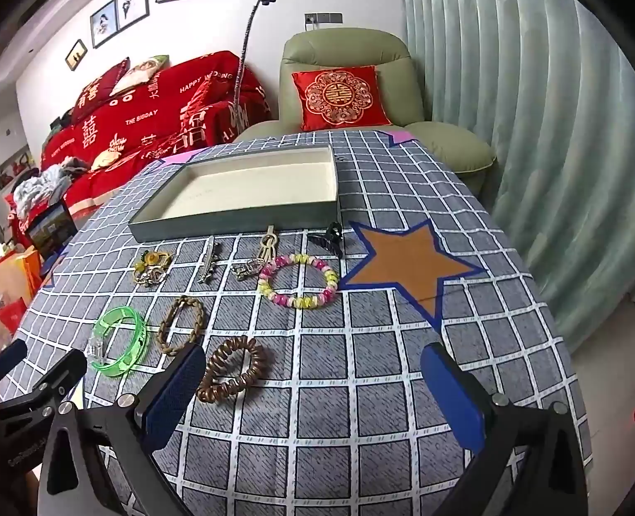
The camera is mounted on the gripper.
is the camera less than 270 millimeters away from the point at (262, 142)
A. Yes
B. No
B
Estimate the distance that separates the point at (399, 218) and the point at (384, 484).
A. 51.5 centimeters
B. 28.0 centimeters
B
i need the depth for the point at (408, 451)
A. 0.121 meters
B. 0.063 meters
A
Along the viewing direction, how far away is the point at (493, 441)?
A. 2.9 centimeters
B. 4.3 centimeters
B
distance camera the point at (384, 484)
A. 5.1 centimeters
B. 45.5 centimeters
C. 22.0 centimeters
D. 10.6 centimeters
D
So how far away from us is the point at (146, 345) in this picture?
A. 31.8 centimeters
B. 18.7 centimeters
B
